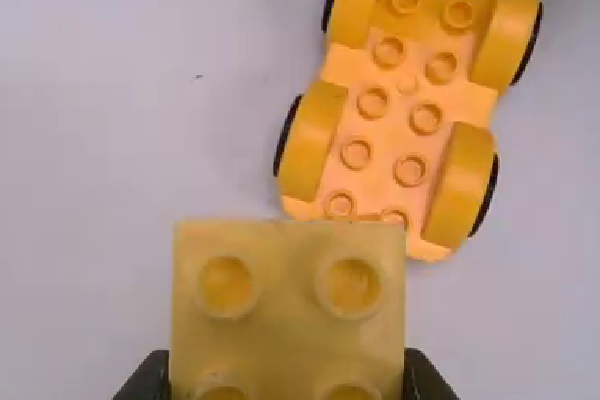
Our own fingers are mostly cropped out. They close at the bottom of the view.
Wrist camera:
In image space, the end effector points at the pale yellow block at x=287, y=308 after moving up.
